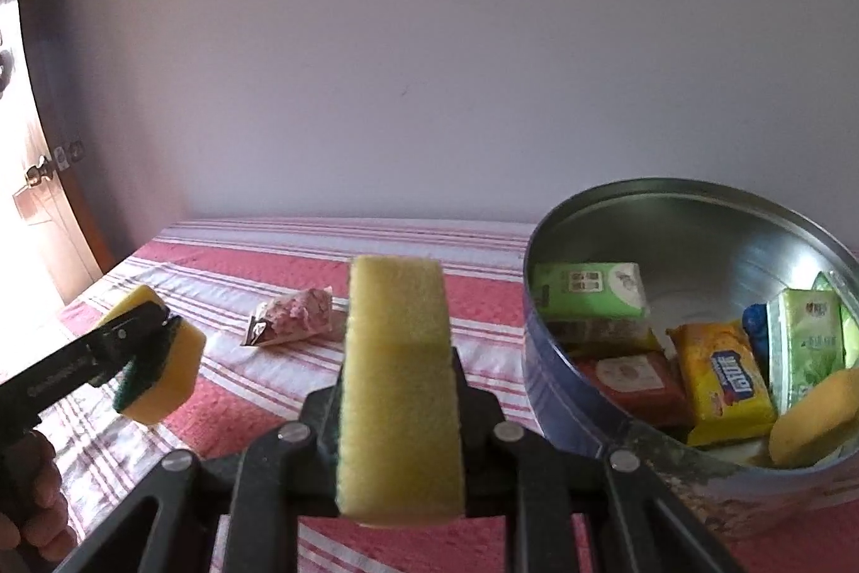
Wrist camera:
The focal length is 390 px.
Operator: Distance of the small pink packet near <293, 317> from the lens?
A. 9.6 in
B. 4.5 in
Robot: A
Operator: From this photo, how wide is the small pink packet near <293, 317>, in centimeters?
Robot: 3.1 cm.
